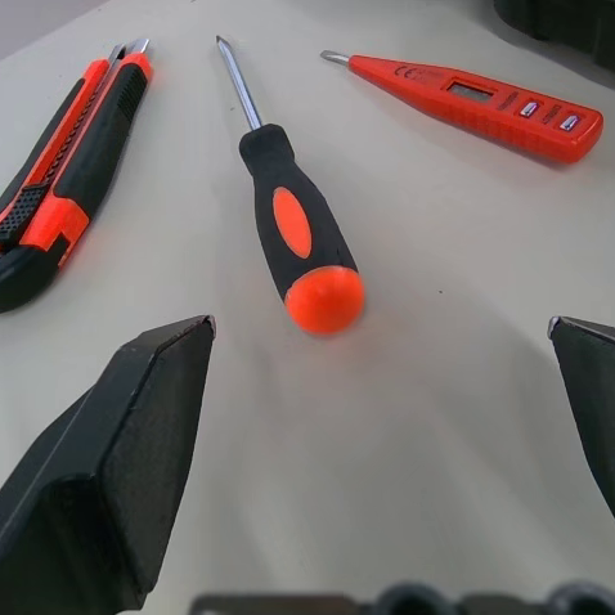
| the small orange tester screwdriver at <542, 125> width, estimated | 1.8 cm |
| depth of the small orange tester screwdriver at <542, 125> | 14.8 cm |
| the small orange tester screwdriver at <542, 125> / the orange-black utility knife at <41, 215> distance | 16.9 cm |
| the orange-black utility knife at <41, 215> range from camera | 17.8 cm |
